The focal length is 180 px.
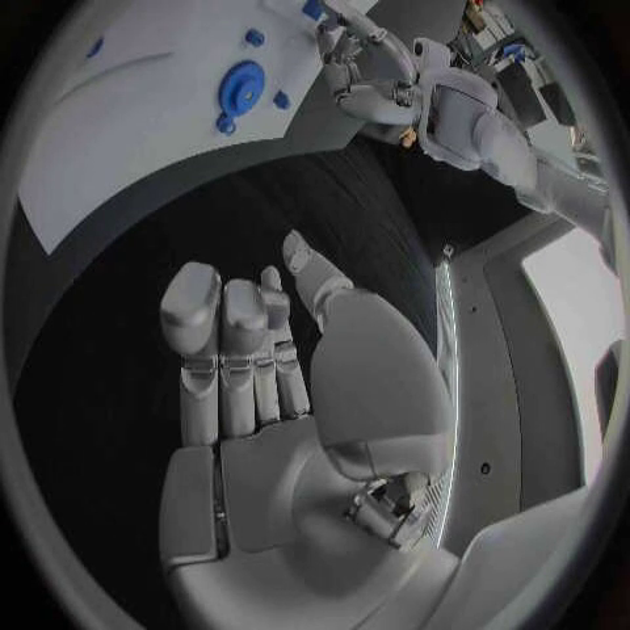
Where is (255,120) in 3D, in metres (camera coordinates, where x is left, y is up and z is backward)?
(0.084, 0.238, -0.200)

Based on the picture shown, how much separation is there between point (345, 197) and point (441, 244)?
81.59 inches

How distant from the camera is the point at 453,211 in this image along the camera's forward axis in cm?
191.0

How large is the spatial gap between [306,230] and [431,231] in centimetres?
243.4

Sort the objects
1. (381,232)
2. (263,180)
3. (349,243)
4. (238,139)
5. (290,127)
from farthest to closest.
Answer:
(381,232), (349,243), (263,180), (290,127), (238,139)

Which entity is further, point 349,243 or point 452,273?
point 452,273

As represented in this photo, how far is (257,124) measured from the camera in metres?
0.211

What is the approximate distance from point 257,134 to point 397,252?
63.13 inches

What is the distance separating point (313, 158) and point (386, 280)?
0.938 metres

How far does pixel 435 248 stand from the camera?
2350 mm

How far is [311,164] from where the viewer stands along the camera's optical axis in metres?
1.114

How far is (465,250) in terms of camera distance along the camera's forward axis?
2046mm

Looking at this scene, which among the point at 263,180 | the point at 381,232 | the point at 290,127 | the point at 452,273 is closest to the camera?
the point at 290,127

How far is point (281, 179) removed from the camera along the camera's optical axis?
901 mm

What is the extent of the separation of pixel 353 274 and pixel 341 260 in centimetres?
10.3

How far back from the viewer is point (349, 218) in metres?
1.188

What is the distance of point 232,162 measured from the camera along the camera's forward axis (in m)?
0.251

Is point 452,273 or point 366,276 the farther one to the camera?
point 452,273

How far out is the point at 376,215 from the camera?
1.479 m

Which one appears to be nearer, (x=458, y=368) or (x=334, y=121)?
(x=334, y=121)

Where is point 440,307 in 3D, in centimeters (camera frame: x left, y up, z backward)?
(-162.8, 6.5, -185.7)

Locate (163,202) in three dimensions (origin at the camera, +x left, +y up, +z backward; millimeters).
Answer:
(214, 131, -185)

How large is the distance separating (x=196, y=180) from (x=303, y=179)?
0.968 meters
